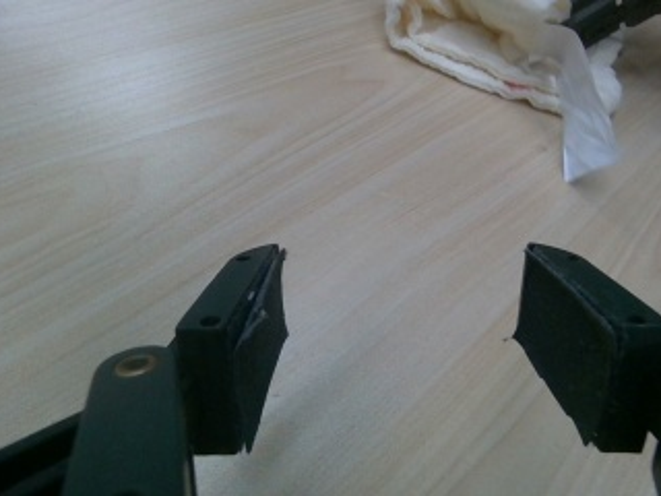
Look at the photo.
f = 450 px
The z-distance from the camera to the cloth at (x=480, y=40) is 0.28 m.
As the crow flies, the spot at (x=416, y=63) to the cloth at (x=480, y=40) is 0.05 m.
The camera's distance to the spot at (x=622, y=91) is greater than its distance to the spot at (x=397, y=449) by 0.14 m.
